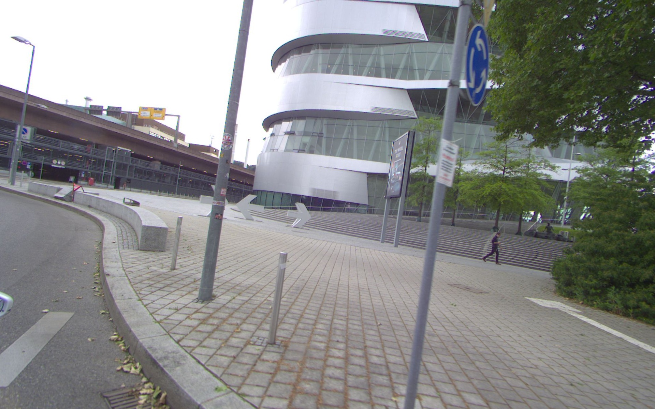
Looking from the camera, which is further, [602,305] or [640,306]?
[602,305]

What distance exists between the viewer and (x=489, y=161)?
32718mm

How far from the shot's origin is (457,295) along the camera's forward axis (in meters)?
7.55

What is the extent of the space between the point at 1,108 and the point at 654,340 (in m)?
72.7

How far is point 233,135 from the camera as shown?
14.5 feet

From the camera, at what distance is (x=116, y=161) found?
63.5 m

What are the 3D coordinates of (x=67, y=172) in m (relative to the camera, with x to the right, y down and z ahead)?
(-52.42, -7.92, 67.49)

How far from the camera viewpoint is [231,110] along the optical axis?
441 cm

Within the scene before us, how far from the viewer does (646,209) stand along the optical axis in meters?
9.08

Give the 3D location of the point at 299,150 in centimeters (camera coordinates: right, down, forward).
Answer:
(-577, -1185, 6502)

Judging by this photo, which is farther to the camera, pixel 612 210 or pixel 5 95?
pixel 5 95

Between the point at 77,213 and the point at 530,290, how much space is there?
16.3 meters

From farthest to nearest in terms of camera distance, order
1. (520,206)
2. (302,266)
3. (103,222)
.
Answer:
(520,206)
(103,222)
(302,266)

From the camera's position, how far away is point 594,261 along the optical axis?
9.20 m

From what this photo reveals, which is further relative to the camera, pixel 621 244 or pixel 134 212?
pixel 134 212

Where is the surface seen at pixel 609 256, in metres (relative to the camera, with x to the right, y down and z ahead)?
(7.62, 1.12, 9.14)

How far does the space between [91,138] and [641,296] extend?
3070 inches

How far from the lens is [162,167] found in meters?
74.2

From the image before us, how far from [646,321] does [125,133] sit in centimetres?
7670

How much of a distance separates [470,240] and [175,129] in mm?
72904

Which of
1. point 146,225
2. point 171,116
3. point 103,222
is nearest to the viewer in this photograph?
point 146,225

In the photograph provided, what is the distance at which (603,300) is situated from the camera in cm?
843

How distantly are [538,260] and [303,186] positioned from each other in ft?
154
